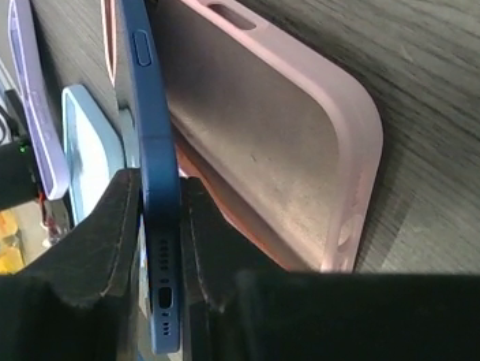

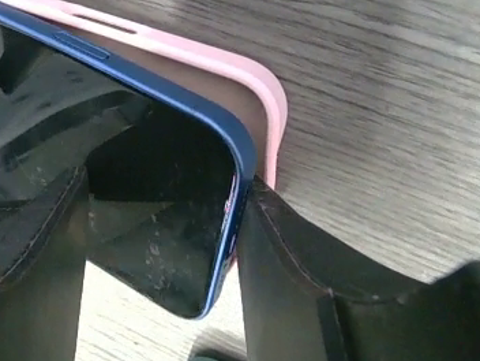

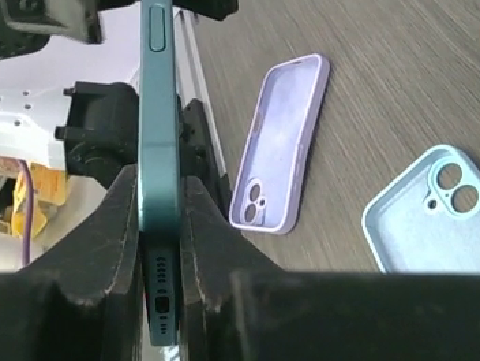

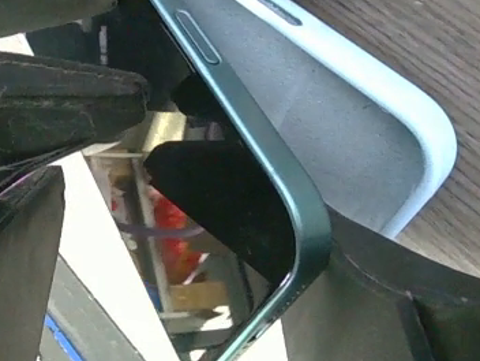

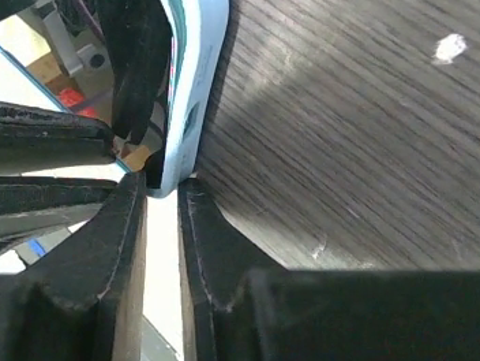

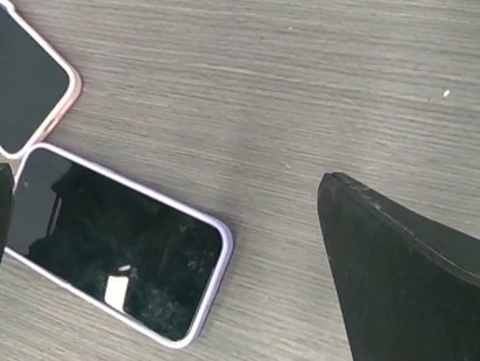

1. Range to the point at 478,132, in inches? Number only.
11.3
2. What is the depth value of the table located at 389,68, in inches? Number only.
11.8
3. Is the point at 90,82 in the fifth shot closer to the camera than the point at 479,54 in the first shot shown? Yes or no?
no
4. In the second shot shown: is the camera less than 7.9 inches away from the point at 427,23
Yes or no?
yes
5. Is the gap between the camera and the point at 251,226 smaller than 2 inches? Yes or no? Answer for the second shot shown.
no
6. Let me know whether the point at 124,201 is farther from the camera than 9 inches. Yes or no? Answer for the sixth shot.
yes
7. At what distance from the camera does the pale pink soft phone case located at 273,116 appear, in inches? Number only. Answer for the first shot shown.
6.0
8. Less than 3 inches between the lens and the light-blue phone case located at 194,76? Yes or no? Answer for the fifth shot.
no
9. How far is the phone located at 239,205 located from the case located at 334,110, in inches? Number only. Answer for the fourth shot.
1.3
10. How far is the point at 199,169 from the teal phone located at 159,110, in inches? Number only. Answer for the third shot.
16.4
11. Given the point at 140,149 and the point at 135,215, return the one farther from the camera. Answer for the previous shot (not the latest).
point at 140,149
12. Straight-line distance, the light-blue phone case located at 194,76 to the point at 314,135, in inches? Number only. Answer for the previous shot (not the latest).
1.0
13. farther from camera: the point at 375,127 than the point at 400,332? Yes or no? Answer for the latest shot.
yes
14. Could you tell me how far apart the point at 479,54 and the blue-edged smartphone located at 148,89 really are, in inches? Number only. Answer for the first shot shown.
2.7
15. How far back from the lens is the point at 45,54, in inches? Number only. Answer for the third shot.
29.6
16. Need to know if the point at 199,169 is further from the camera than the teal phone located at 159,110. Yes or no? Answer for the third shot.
yes
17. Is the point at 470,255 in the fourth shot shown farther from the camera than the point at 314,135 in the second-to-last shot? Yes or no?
yes
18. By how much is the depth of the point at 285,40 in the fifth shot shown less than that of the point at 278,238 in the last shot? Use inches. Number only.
8.2
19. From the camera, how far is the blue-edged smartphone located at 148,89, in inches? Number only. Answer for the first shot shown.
4.9
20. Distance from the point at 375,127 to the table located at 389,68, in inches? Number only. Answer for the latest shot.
1.3
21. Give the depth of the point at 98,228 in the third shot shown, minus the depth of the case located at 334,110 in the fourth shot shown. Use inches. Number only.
-1.0
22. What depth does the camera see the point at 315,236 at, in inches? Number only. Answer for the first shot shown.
6.2
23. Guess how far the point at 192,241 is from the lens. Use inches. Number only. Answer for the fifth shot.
3.8
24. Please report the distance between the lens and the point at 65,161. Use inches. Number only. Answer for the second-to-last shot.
5.4
